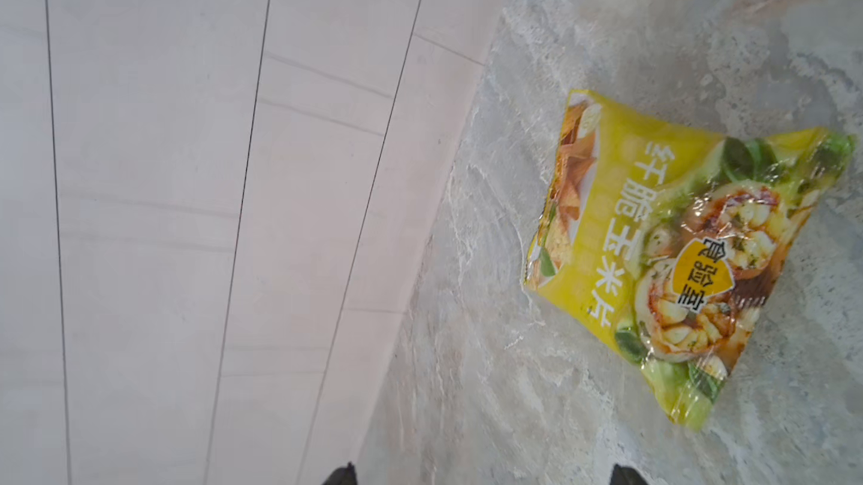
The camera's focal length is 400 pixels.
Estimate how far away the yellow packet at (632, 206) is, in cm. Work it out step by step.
True span ≈ 12.5 cm
Endpoints: (555, 164), (773, 284)
Span in pixels = √((773 − 555)² + (284 − 164)²) = 249 px
Distance from the camera = focal length × true span / span in pixels = 400 × 12.5 / 249 = 20.1 cm
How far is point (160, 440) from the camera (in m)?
0.49
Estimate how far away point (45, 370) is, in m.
0.39
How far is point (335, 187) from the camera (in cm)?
43.2
